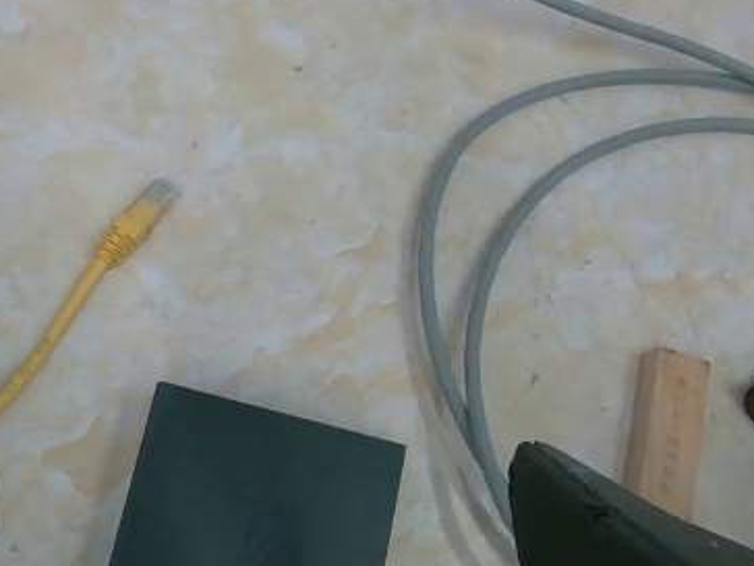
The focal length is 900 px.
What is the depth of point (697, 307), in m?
0.414
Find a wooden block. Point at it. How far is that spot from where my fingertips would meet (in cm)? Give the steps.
Where the fingertips would meet: pixel (250, 467), depth ≈ 14.9 cm
Wooden block: pixel (665, 438), depth ≈ 37.8 cm
Forward = object depth - fingertip depth = 37.8 - 14.9 = 22.9 cm
Right of the fingertips ≈ 17.6 cm
Down from the fingertips ≈ 1.8 cm
Straight-line distance = sqrt(forward^2 + right^2 + down^2) = sqrt(22.9^2 + 17.6^2 + 1.8^2) = 28.9 cm
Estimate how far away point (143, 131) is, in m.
0.397
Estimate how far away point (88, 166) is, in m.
0.389
